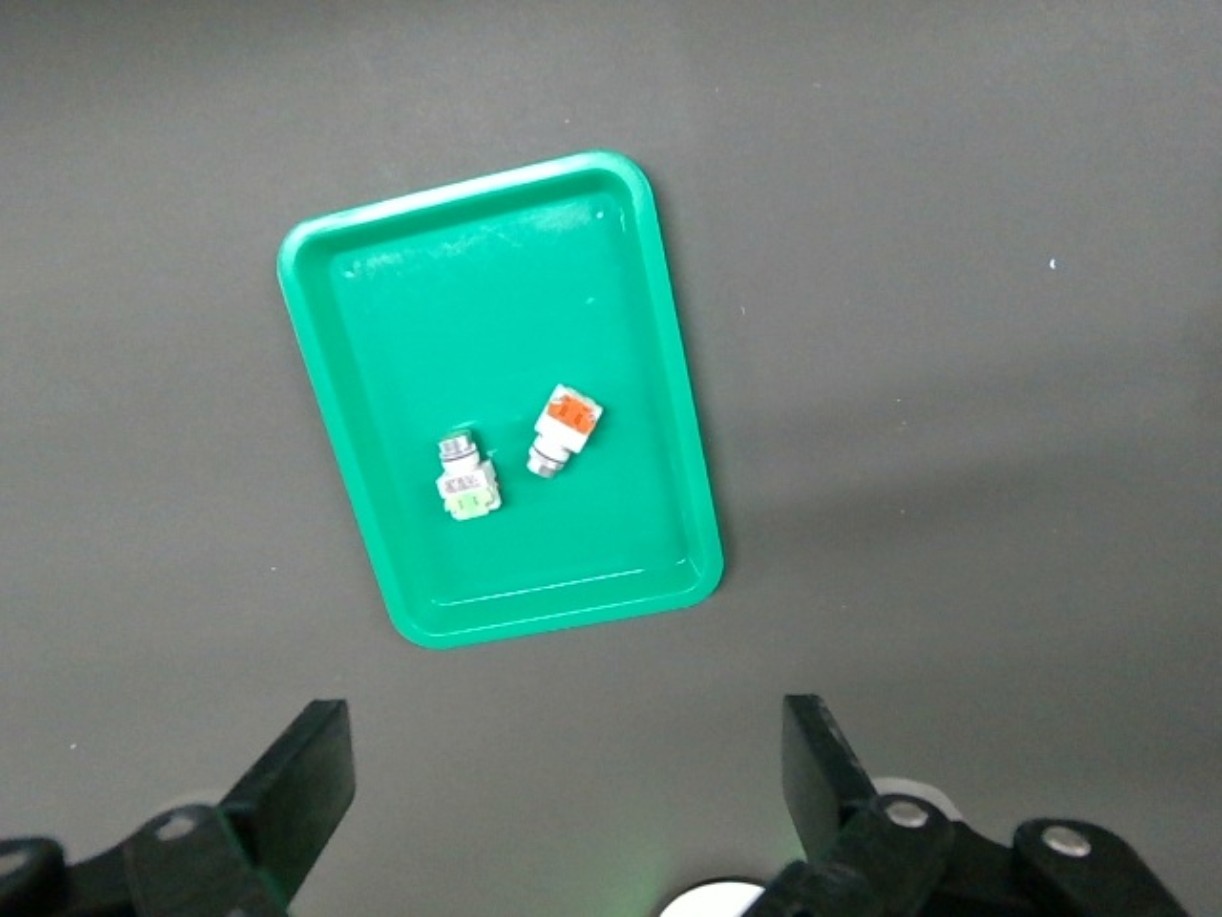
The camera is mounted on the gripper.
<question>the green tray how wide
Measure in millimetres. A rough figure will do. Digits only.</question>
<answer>262</answer>
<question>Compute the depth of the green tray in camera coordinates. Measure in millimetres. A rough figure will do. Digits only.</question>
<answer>536</answer>
